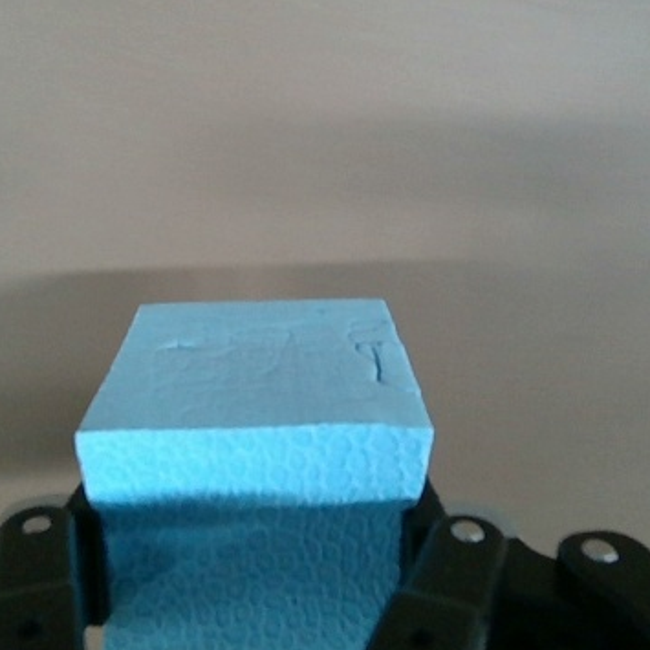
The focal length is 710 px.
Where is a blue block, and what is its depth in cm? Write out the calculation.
Location: (257, 434)
Edge pixels: (83, 477), (425, 477)
Apparent span = 425 − 83 = 342 px
True span ≈ 5.8 cm
Distance = focal length × true span / apparent span = 710 × 5.8 / 342 = 12.0 cm
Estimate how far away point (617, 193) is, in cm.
24.5
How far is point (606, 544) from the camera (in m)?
0.110
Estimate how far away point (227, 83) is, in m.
0.214
